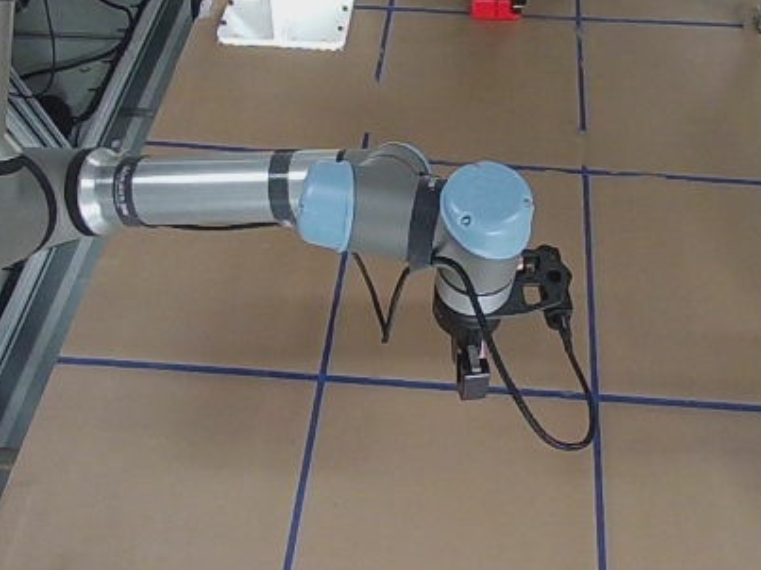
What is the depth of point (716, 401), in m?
1.00
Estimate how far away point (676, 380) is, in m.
1.02
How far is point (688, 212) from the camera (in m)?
1.19
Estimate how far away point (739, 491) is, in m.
0.93
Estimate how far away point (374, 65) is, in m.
1.39
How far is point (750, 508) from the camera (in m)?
0.92
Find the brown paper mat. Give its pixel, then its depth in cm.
(293, 452), 96.5 cm
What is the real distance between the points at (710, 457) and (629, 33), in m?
0.84
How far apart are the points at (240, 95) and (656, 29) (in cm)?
85.2
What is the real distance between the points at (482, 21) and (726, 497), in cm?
97.1
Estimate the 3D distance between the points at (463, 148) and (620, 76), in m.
0.36
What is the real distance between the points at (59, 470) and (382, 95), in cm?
79.4
